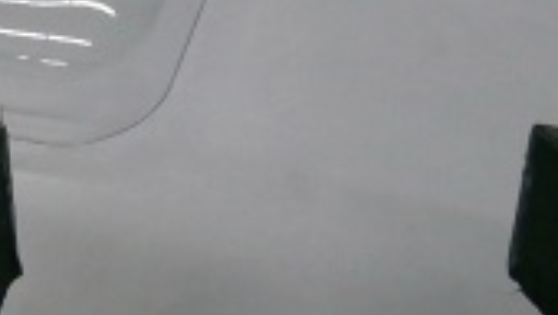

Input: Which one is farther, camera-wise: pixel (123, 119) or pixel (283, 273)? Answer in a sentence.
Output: I'd go with pixel (123, 119).
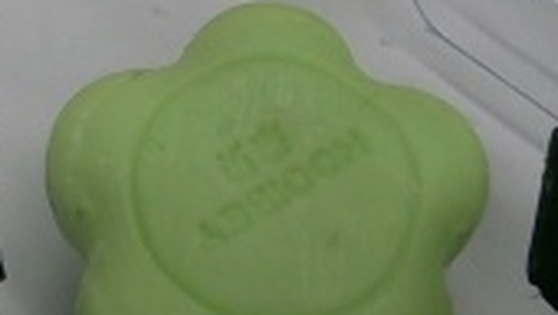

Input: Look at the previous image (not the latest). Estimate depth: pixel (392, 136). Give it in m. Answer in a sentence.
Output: It's roughly 0.157 metres from the lens.
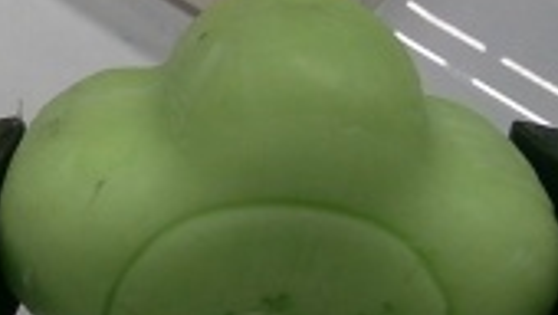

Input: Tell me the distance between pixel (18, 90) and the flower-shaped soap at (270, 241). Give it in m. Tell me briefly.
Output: Approximately 0.125 metres.
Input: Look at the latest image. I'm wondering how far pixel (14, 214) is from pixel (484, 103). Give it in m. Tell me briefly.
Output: About 0.135 metres, straight-line.
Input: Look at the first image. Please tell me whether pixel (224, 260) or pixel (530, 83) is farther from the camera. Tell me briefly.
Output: Pixel (530, 83), I'd say.
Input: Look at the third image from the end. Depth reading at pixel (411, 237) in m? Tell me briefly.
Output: Looks like 0.141 metres.
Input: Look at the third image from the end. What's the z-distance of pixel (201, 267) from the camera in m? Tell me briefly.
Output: About 0.136 metres from the camera.
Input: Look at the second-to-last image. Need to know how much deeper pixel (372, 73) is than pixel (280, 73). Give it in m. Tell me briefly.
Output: Approximately 0.043 metres.
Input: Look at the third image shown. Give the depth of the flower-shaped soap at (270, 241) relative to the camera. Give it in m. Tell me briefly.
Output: Estimated at 0.067 metres.
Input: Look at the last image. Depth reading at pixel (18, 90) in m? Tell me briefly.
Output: About 0.172 metres from the camera.
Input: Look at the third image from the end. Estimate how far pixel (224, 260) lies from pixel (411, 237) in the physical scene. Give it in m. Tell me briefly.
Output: Straight line: 0.036 metres.
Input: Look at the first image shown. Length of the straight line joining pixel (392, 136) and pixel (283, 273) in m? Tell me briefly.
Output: roughly 0.041 metres
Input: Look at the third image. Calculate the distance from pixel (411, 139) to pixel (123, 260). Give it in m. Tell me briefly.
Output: Looks like 0.030 metres.
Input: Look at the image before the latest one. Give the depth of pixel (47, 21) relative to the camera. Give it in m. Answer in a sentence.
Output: It's roughly 0.141 metres from the lens.
